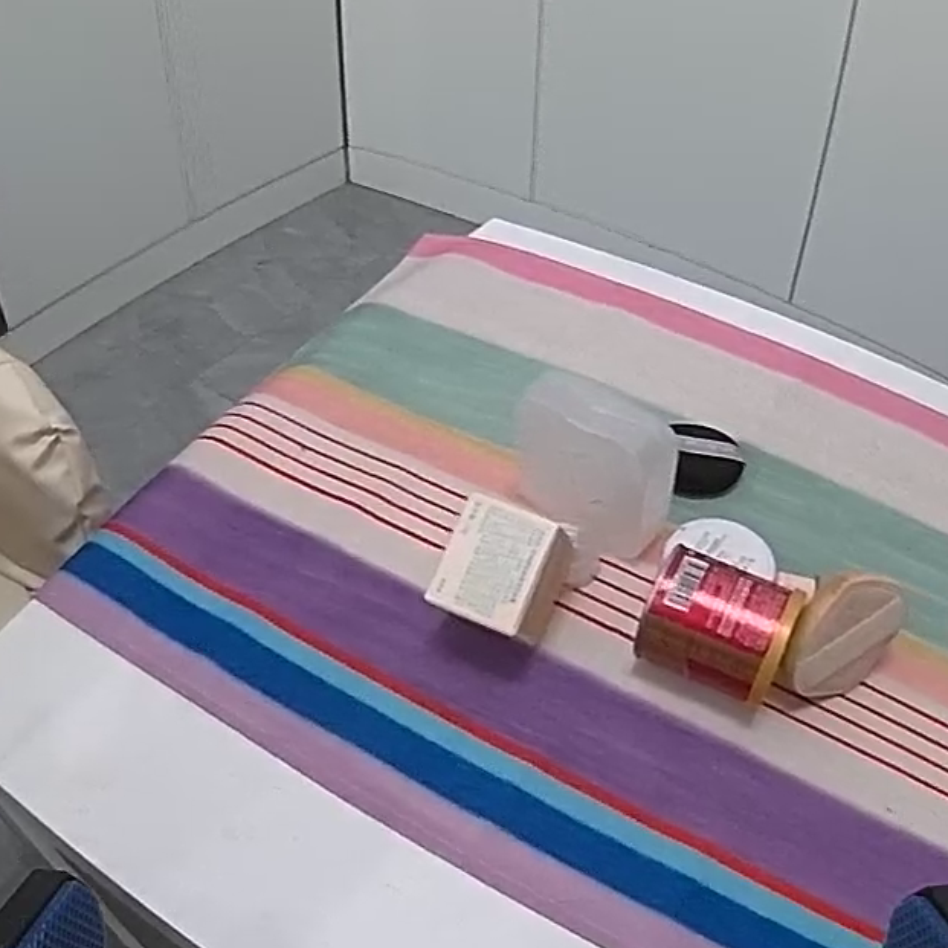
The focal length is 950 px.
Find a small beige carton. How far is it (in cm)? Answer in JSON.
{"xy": [499, 567], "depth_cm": 39.6}
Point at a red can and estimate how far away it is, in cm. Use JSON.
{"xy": [713, 620], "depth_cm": 38.9}
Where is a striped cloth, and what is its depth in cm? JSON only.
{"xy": [330, 658], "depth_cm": 43.2}
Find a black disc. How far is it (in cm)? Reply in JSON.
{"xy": [706, 452], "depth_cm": 50.4}
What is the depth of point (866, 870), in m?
0.369
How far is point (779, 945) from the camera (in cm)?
34.9
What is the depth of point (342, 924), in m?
0.355
